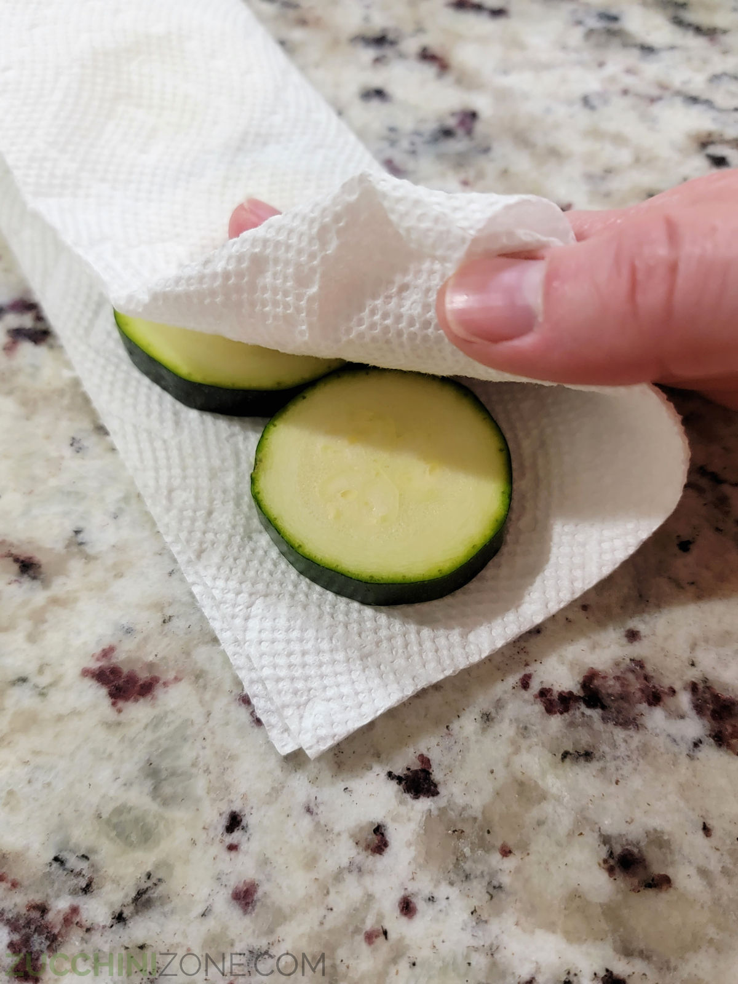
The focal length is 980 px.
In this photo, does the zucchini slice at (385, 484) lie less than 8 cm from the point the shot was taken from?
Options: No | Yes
No
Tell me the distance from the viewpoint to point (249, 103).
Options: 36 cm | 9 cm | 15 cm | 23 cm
23 cm
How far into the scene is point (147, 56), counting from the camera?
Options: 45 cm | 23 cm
23 cm
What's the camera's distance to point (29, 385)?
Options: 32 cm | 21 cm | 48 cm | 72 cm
21 cm
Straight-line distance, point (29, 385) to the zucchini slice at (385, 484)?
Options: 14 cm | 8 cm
8 cm
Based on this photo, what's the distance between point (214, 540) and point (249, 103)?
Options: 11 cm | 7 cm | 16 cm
11 cm
